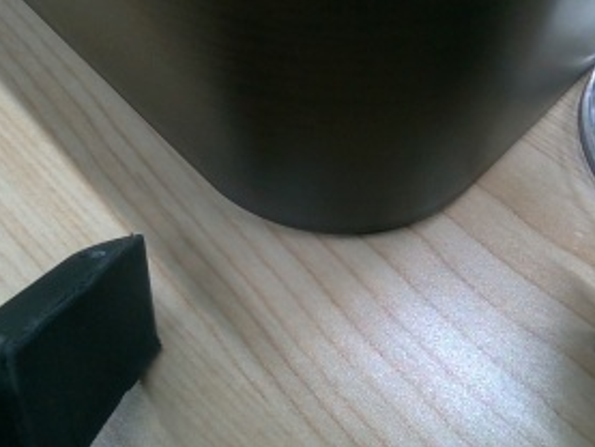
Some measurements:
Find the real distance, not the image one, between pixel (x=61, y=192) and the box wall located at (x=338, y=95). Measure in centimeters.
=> About 8.3 centimeters.
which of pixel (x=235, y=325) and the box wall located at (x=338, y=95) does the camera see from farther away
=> The farther one is pixel (x=235, y=325).
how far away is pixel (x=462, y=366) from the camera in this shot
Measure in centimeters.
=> Somewhere near 8.9 centimeters.
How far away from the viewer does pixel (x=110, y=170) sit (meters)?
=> The camera is 0.119 meters from pixel (x=110, y=170).
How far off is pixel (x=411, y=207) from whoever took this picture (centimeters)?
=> Maybe 9.5 centimeters.
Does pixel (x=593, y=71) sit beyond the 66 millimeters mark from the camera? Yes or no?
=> yes
